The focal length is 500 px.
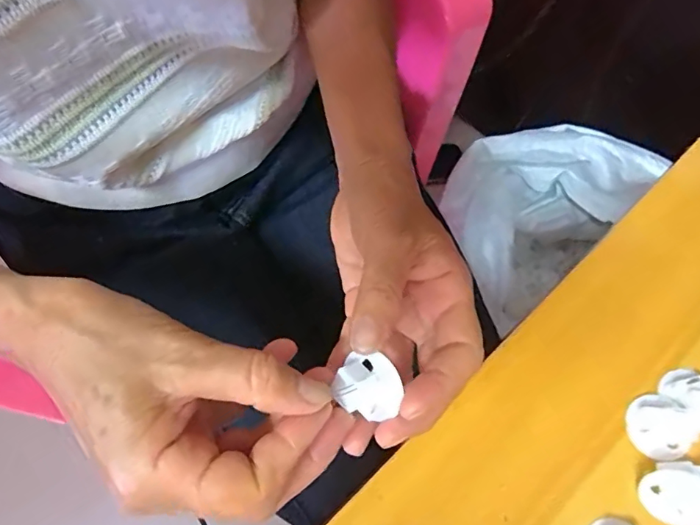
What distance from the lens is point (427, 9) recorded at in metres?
0.399

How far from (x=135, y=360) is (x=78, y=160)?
6.20 inches

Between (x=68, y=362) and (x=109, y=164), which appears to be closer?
(x=68, y=362)

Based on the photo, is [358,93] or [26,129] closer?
[26,129]

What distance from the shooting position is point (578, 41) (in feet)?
2.359

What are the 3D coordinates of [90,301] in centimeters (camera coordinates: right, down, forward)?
(-10.0, 1.5, 18.4)

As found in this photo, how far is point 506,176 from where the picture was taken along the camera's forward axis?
65.0cm

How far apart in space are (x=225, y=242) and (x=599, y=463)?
0.952ft

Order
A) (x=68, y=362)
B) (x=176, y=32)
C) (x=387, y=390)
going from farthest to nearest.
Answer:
(x=176, y=32), (x=387, y=390), (x=68, y=362)

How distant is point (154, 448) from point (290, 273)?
0.803 ft

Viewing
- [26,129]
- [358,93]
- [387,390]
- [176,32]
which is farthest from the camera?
[358,93]

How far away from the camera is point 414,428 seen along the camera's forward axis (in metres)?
0.219

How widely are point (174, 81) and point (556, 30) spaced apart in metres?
0.625

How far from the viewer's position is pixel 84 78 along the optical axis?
0.252 metres

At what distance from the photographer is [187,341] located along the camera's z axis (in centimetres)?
18.4

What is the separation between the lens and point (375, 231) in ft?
0.819

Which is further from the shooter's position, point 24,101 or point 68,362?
point 24,101

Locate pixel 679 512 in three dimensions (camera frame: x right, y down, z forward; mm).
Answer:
(164, 125, 263)

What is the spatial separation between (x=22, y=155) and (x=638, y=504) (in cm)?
36.8

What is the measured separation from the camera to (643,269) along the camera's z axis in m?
0.335

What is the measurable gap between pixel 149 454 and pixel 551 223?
621 mm

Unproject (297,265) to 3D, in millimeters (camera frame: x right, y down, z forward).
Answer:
(-44, 3, 407)

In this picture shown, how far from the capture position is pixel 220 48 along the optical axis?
29.7 cm
